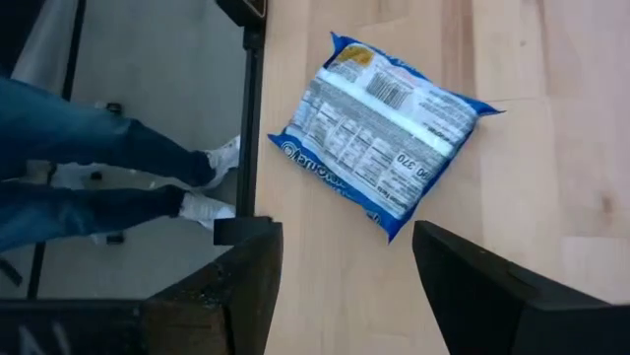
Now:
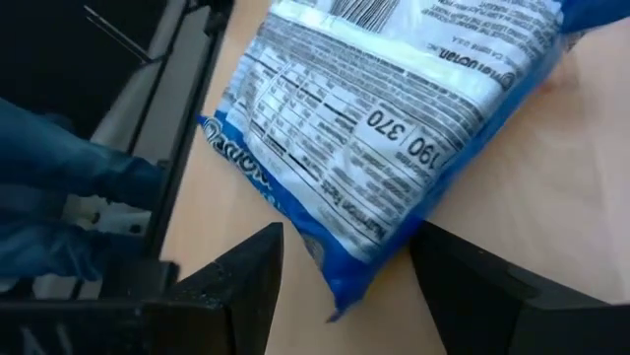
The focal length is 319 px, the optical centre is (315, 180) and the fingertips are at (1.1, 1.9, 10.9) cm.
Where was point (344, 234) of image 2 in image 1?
[391, 210]
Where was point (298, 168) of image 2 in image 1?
[362, 179]
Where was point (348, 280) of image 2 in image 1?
[394, 228]
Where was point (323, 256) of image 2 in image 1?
[381, 219]
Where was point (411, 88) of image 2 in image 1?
[417, 145]
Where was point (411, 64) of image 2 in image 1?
[416, 132]
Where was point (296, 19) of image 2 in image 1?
[344, 89]
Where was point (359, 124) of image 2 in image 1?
[393, 160]
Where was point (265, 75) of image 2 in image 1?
[329, 123]
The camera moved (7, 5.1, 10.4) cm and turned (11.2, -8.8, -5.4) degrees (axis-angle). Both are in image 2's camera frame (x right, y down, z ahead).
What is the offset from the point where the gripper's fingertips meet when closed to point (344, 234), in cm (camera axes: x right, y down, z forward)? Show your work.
Match in image 1: (391, 210)
Lens distortion: small
Corrected for the turn = (391, 210) rotated by (-11.2, 8.8, 5.4) degrees = (443, 289)
Parallax in x = 443 − 344 = 99 px
Pixels from centre = 443 − 315 = 128 px
Depth = (focal length × move right − pixels from centre × move ahead) ÷ parallax = (319 × 7 − 128 × 10.4) ÷ 99 = (2233 − 1331.2) ÷ 99 = 901.8 ÷ 99 = 9.1 cm
Right of the camera = (x − centre x) × depth ÷ focal length = (344 − 315) × 9.1 ÷ 319 = 0.8 cm
Down from the camera = (y − centre y) × depth ÷ focal length = (234 − 180) × 9.1 ÷ 319 = 1.5 cm
From the fingertips = (right, down, depth) − fingertips = (0.8, 1.5, 9.1) − (1.1, 1.9, 10.9) = (-0.3, -0.4, -1.8) cm
Would closing now pinch that exact spot? yes
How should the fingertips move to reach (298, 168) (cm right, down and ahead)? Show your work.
Match in image 1: (362, 179)
Lens distortion: small
Corrected for the turn = (362, 179) rotated by (-11.2, 8.8, 5.4) degrees = (412, 250)
Parallax in x = 412 − 298 = 114 px
Pixels from centre = 412 − 315 = 97 px
Depth = (focal length × move right − pixels from centre × move ahead) ÷ parallax = (319 × 7 − 97 × 10.4) ÷ 114 = (2233 − 1008.8) ÷ 114 = 1224.2 ÷ 114 = 10.7 cm
Right of the camera = (x − centre x) × depth ÷ focal length = (298 − 315) × 10.7 ÷ 319 = -0.6 cm
Down from the camera = (y − centre y) × depth ÷ focal length = (168 − 180) × 10.7 ÷ 319 = -0.4 cm
From the fingertips = (right, down, depth) − fingertips = (-0.6, -0.4, 10.7) − (1.1, 1.9, 10.9) = (-1.7, -2.3, -0.2) cm
Would closing now pinch that exact spot? no
